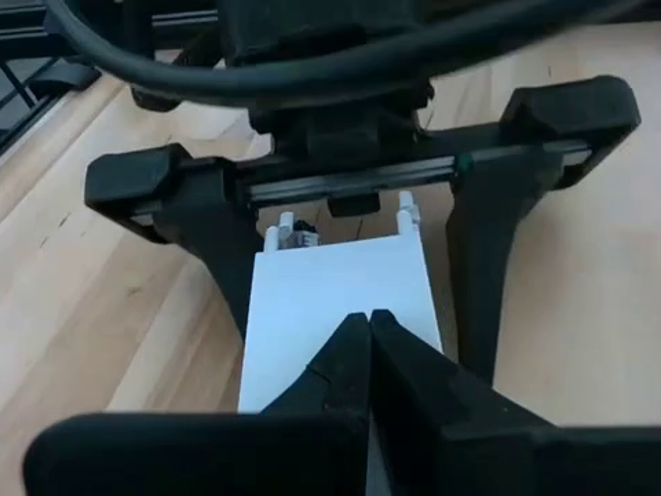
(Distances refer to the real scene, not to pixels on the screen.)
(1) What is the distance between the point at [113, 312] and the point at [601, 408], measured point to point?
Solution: ~0.20 m
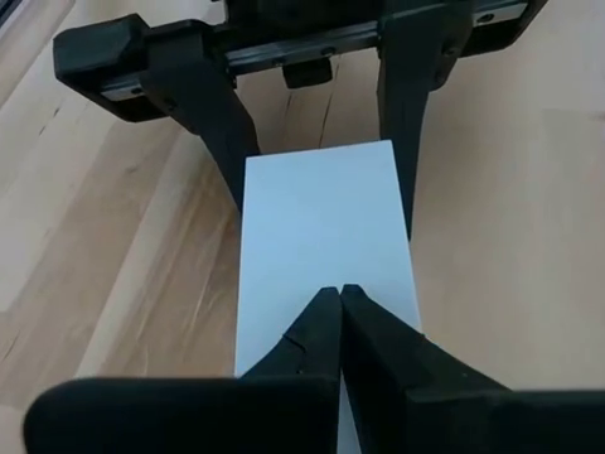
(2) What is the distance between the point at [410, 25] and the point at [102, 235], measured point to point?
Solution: ~0.16 m
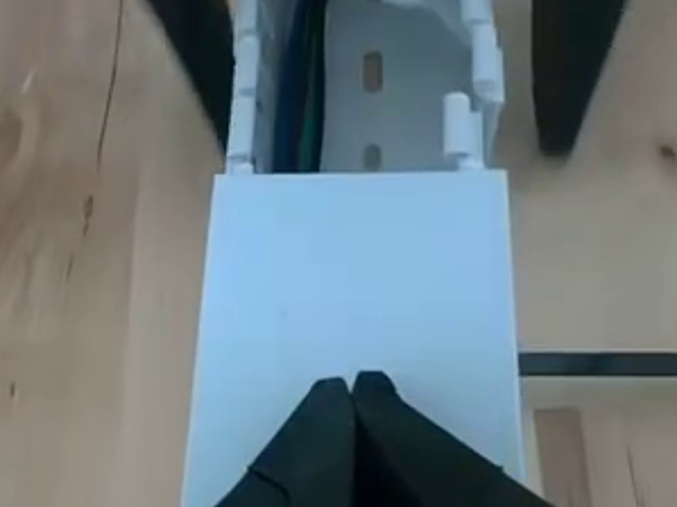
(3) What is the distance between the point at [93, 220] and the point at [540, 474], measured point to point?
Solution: ~0.11 m
